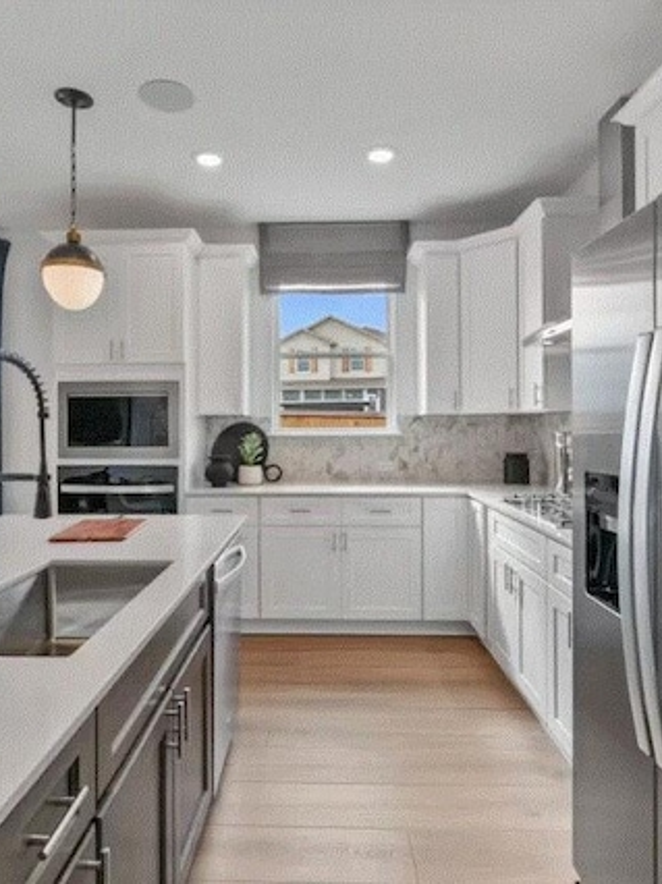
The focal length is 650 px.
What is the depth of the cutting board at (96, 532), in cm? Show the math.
Edge pixels: (48, 540), (143, 519)
Physical size ≈ 36.3 cm
Size in the image = √((143 - 48)² + (540 - 519)²) = 97 px
Distance from the camera = focal length × physical size / size in the image = 650 × 36.3 / 97 = 243.2 cm
